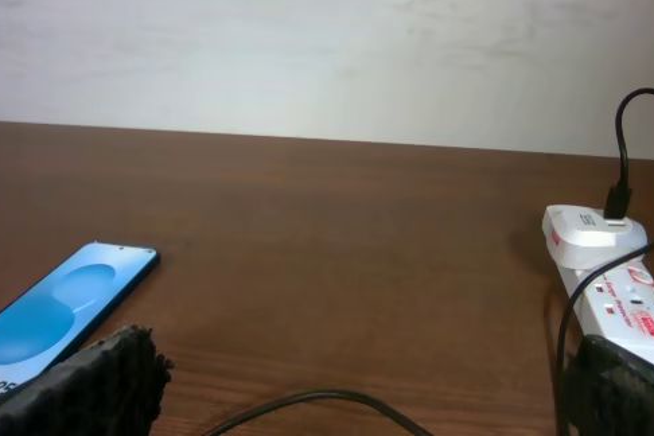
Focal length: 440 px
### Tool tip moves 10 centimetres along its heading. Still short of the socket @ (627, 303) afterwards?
Yes

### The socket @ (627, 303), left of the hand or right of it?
right

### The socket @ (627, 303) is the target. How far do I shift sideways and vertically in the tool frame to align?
Right by 18.8 centimetres, then down by 13.4 centimetres

